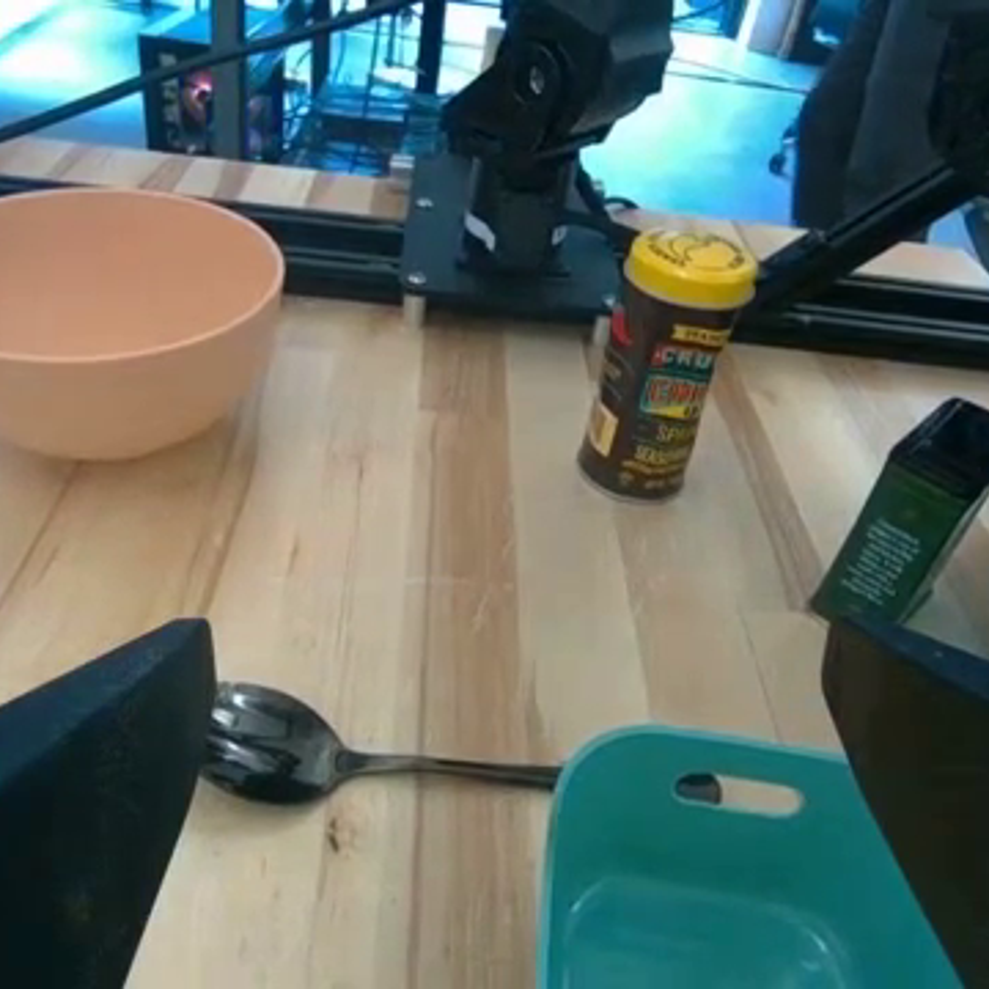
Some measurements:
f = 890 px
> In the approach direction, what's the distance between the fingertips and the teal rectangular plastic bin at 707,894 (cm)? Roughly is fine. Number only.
10
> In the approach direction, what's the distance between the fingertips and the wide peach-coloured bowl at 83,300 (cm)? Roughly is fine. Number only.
32
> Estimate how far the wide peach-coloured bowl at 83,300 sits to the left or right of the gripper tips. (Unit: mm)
left 182
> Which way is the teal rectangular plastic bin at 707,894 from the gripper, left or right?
right
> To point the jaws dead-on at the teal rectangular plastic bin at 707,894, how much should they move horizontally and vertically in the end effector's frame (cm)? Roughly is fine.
right 6, down 13
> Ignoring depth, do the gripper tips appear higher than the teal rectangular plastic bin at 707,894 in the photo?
yes
